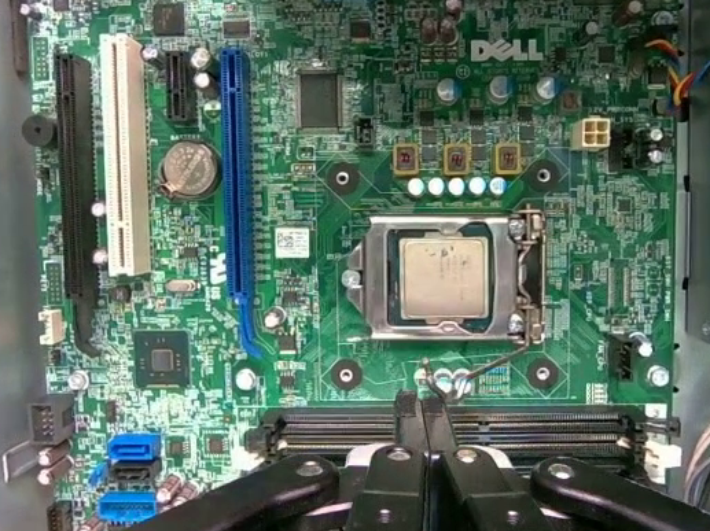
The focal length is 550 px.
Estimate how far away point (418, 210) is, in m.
0.206
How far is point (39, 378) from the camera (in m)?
0.214
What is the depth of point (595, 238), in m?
0.205
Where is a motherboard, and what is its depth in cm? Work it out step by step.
Location: (337, 187)
Edges: (39, 245), (673, 230)
Apparent size = √((673 − 39)² + (245 − 230)²) = 634 px
Actual size ≈ 24.5 cm
Distance = focal length × actual size ÷ apparent size = 550 × 24.5 ÷ 634 = 21.3 cm
